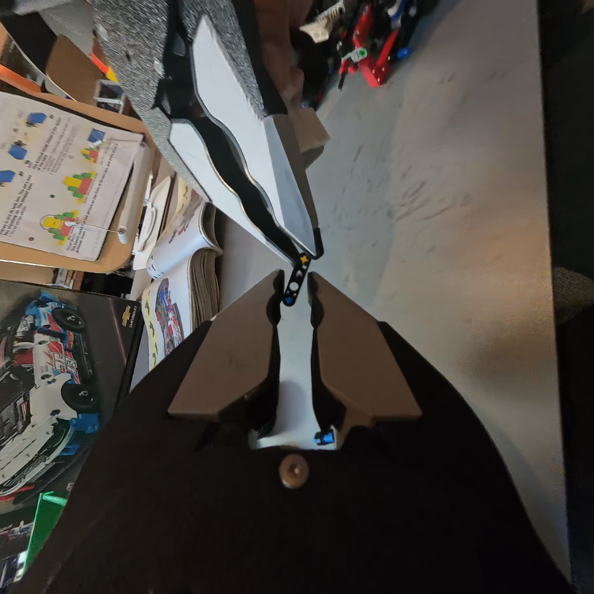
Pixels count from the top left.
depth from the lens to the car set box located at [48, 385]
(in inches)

18 inches

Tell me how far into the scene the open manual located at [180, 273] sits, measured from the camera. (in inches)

12 inches

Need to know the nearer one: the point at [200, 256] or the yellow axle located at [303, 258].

the yellow axle located at [303, 258]

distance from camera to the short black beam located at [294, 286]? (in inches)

6 inches

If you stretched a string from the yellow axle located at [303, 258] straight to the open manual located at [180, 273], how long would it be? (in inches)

9 inches

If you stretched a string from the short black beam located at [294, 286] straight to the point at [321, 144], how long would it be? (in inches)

3 inches

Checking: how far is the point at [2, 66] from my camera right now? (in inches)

167 inches

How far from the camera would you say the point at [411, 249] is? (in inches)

6 inches

